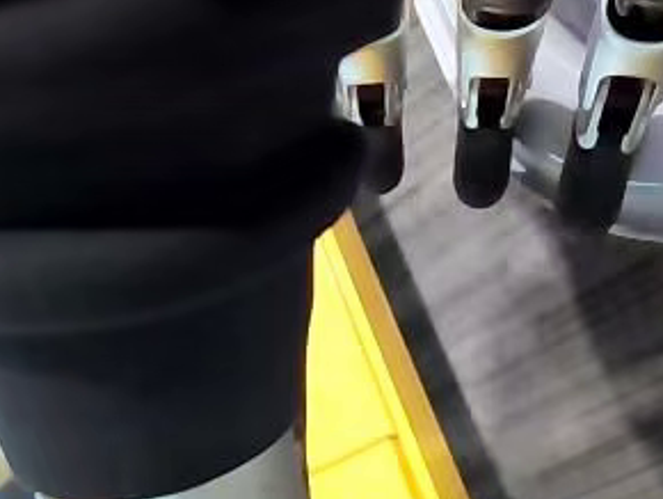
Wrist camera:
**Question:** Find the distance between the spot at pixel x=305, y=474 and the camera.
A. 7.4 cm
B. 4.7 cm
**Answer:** A

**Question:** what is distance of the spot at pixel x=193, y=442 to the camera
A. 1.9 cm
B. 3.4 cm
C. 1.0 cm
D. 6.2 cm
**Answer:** D

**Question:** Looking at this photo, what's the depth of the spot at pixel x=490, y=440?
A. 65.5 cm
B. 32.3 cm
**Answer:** A

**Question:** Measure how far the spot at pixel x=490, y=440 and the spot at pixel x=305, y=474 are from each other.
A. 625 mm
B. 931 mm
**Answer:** A

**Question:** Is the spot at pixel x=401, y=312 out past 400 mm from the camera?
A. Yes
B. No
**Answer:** A

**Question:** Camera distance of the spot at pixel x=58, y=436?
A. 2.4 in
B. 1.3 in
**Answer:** A

